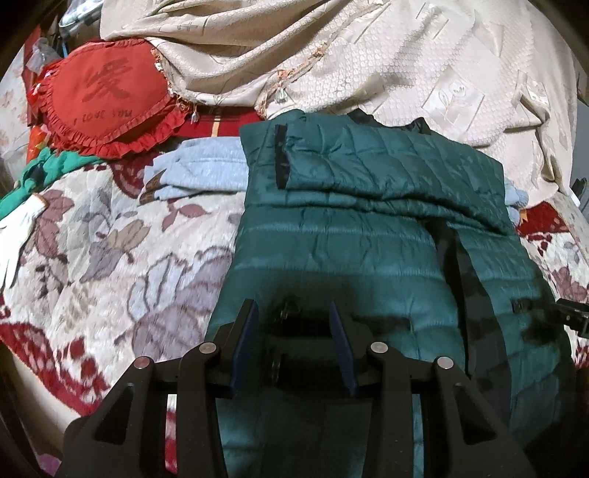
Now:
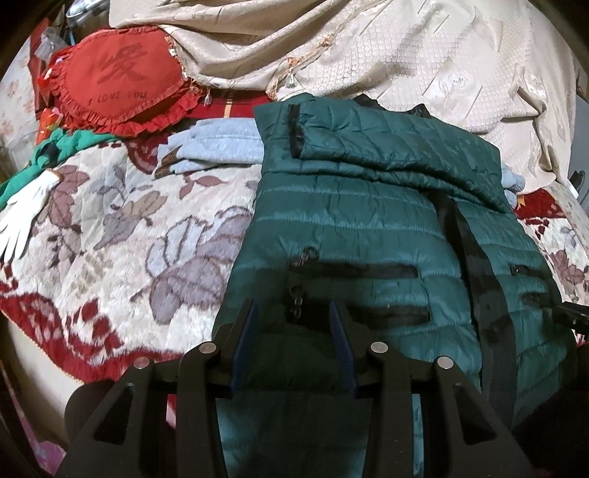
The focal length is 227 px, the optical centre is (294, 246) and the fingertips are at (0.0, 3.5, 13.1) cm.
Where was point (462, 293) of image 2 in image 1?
[458, 346]
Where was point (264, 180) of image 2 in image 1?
[247, 216]
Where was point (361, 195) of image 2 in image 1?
[352, 233]
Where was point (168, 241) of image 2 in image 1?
[148, 282]
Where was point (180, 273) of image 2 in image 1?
[159, 319]
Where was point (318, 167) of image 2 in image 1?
[305, 199]
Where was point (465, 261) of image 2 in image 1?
[463, 305]
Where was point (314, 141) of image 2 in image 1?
[300, 171]
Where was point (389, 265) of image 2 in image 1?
[378, 319]
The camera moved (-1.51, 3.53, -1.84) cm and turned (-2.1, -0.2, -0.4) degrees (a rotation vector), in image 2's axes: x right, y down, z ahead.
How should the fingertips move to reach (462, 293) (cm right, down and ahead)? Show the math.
Match in image 1: (458, 346)
Lens distortion: too large to triangulate
Estimated depth ≈ 15.6 cm
Right of the camera ≈ 14.8 cm
Down from the camera ≈ 4.1 cm
From the fingertips = (right, down, depth) − fingertips = (14.8, 4.1, 15.6) − (0.0, 3.5, 13.1) = (14.8, 0.6, 2.5) cm
If I closed now, would that point be between the fingertips? no
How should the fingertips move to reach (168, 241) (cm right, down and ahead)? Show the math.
Match in image 1: (148, 282)
Lens distortion: too large to triangulate
Estimated depth ≈ 22.5 cm
Right of the camera ≈ -14.1 cm
Down from the camera ≈ -0.5 cm
From the fingertips = (right, down, depth) − fingertips = (-14.1, -0.5, 22.5) − (0.0, 3.5, 13.1) = (-14.1, -4.0, 9.4) cm
If I closed now, would that point be between the fingertips? no
